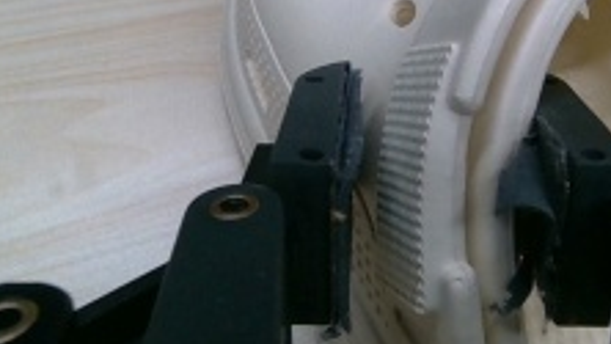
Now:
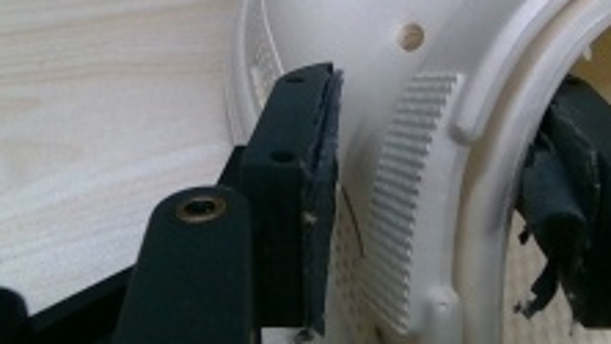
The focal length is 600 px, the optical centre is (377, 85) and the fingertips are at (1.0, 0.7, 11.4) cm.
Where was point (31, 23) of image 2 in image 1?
[95, 23]
